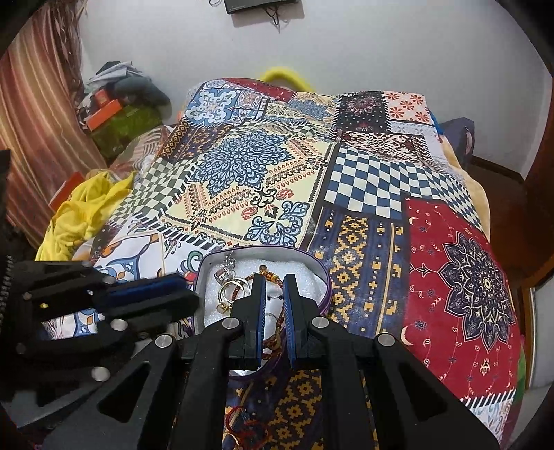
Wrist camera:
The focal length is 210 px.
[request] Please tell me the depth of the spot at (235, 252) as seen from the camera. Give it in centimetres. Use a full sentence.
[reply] The camera is separated from the spot at (235, 252) by 16.3 centimetres.
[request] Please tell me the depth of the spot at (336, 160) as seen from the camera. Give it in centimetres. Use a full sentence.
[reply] The camera is separated from the spot at (336, 160) by 23.1 centimetres.
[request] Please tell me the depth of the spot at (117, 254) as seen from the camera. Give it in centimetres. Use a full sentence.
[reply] The camera is separated from the spot at (117, 254) by 18.9 centimetres.
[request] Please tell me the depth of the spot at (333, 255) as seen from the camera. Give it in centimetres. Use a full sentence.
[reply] The camera is separated from the spot at (333, 255) by 16.9 centimetres.
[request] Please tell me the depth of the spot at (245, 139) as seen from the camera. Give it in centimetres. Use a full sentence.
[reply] The camera is separated from the spot at (245, 139) by 28.3 centimetres.
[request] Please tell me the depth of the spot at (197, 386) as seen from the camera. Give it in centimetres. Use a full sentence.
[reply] The camera is separated from the spot at (197, 386) by 4.7 centimetres.
